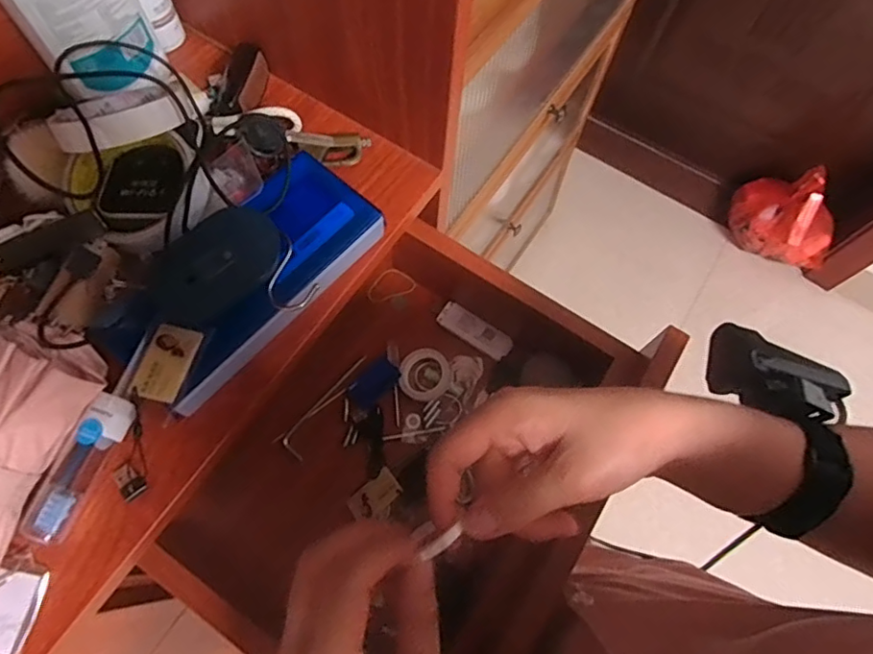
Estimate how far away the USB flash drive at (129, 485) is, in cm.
36.0
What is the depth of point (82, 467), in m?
0.34
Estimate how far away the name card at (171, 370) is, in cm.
36.5
